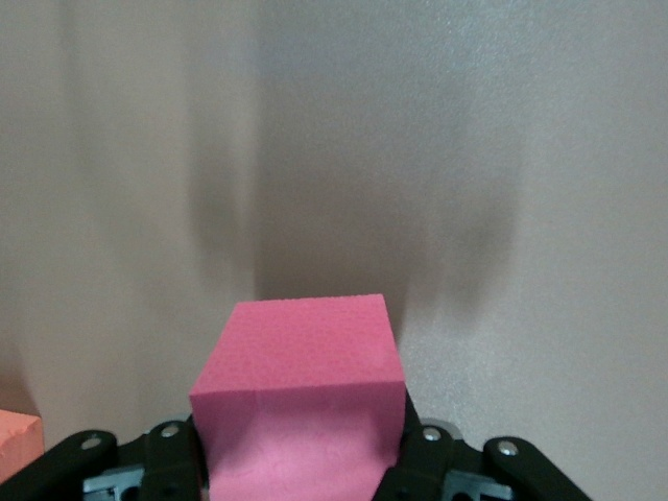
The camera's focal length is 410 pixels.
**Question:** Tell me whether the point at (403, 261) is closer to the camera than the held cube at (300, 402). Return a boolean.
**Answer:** false

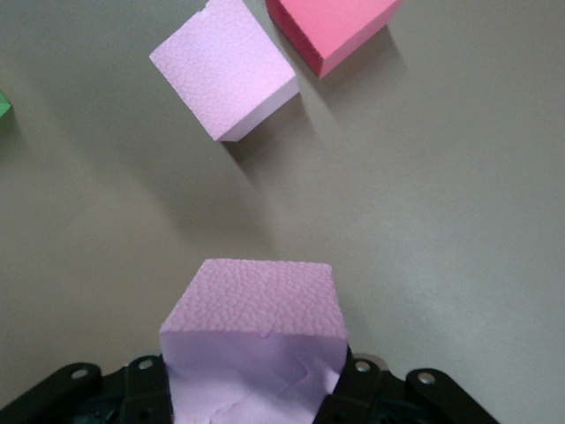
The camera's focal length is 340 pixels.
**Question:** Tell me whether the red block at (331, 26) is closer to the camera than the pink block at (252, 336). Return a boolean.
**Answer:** false

